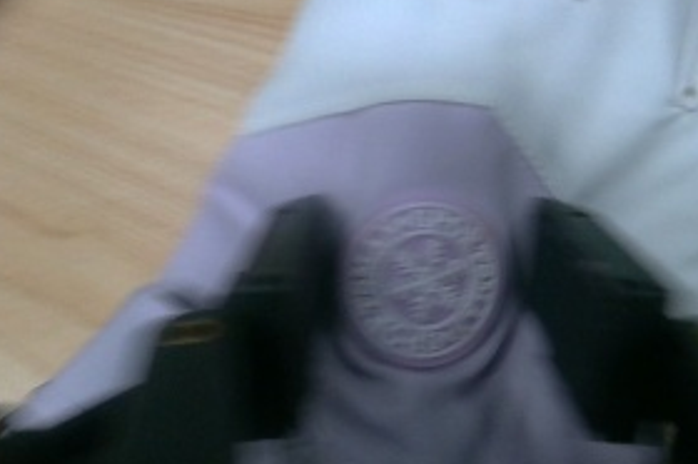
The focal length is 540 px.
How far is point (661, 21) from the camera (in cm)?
12.0
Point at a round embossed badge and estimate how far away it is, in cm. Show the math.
Position in the image: (422, 265)
Endpoints: (423, 203), (423, 365)
Apparent size = 365 - 203 = 162 px
True size ≈ 3.0 cm
Depth = focal length × true size / apparent size = 540 × 3.0 / 162 = 10.0 cm
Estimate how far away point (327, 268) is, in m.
0.10
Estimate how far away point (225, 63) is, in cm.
15.6
